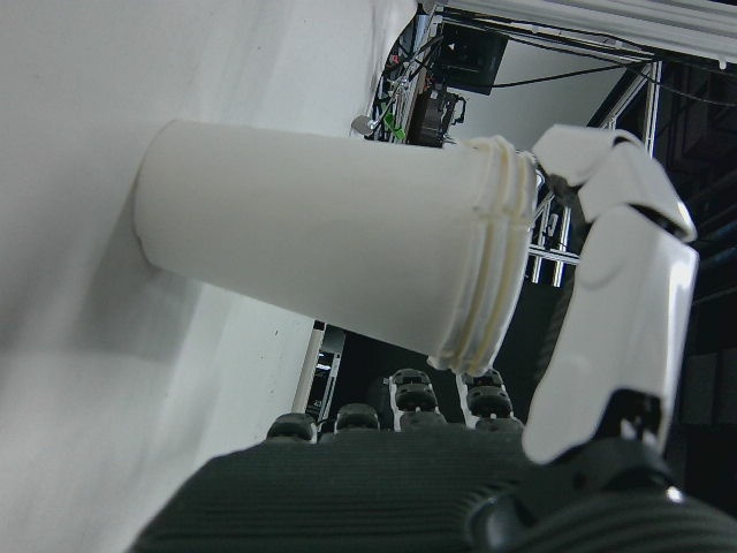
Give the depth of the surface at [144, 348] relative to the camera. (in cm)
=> 19.7 centimetres or so.
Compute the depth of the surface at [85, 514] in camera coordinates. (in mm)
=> Around 180 millimetres.
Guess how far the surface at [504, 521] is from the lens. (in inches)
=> About 2.9 inches.
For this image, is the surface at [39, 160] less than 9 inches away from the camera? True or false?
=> True.
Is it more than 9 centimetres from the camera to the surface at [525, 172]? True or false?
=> True.
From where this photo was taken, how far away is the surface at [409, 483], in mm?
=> Around 83 millimetres.
